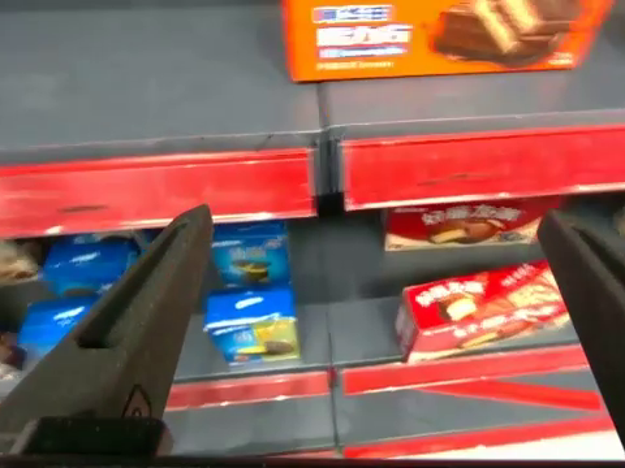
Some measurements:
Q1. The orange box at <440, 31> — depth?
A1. 23.5 centimetres

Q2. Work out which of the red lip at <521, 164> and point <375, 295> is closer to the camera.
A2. the red lip at <521, 164>

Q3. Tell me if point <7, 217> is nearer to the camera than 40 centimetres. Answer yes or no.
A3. yes

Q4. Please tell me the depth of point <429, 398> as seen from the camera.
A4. 60.2 centimetres

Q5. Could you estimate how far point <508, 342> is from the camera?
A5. 56.5 centimetres

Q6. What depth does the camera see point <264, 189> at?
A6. 24.5 centimetres

